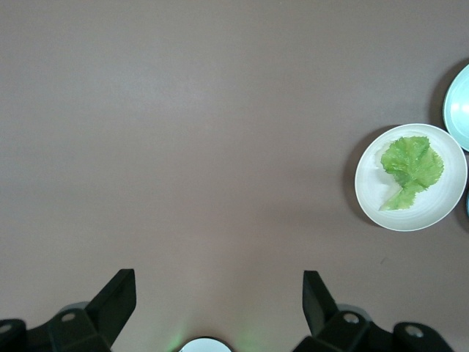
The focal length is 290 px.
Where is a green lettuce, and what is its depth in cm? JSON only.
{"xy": [415, 166], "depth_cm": 58.5}
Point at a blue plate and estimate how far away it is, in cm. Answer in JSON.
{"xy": [456, 100], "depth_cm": 56.2}
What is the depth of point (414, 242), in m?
0.633
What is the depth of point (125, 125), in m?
0.610
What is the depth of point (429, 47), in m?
0.556
